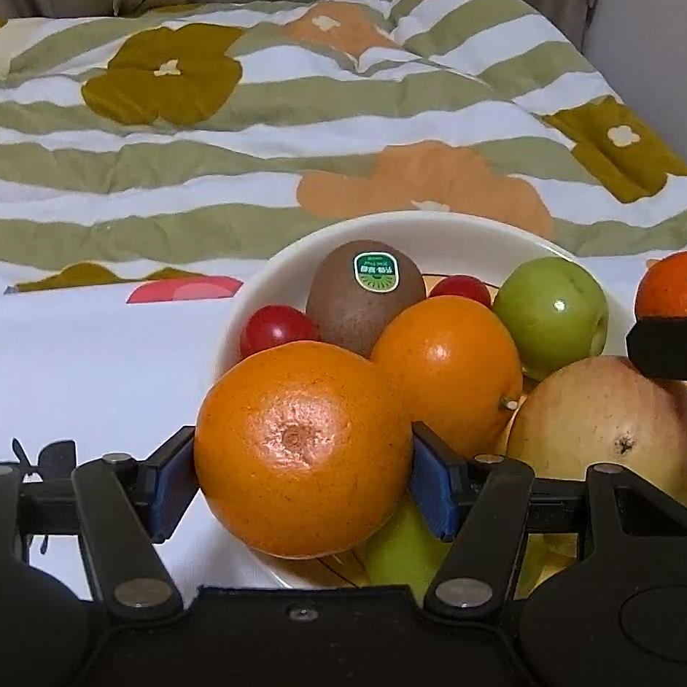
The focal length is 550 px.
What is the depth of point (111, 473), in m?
0.10
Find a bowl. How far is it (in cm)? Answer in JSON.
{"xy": [268, 274], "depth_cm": 22.8}
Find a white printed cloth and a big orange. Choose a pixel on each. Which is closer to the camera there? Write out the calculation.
White printed cloth: at (20, 383), depth ≈ 22.9 cm
Big orange: at (303, 449), depth ≈ 11.8 cm
Depths: 11.8 < 22.9
Closer: big orange
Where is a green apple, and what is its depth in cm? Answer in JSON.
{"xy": [550, 314], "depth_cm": 20.0}
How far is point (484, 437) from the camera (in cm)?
16.8
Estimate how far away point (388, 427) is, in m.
0.13
